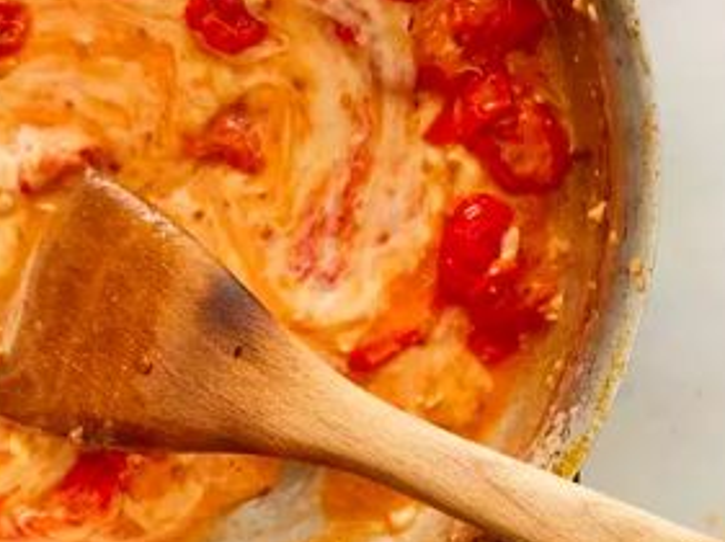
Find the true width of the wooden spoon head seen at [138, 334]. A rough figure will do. 0.06 metres
